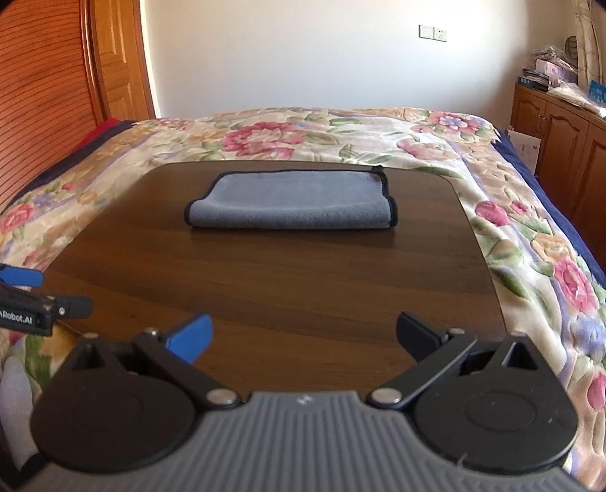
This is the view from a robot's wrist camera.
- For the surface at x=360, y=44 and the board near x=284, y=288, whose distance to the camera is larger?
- The surface at x=360, y=44 is the more distant one.
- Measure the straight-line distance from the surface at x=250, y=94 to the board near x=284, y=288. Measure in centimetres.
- Just about 166.7 cm.
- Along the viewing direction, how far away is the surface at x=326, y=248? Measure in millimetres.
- I'd estimate 335 mm.
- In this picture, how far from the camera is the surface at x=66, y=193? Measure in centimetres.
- The camera is 52.7 cm from the surface at x=66, y=193.
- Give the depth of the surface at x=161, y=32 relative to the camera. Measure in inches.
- About 51.5 in from the camera.
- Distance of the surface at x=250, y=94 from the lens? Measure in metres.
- Close to 1.564 m.
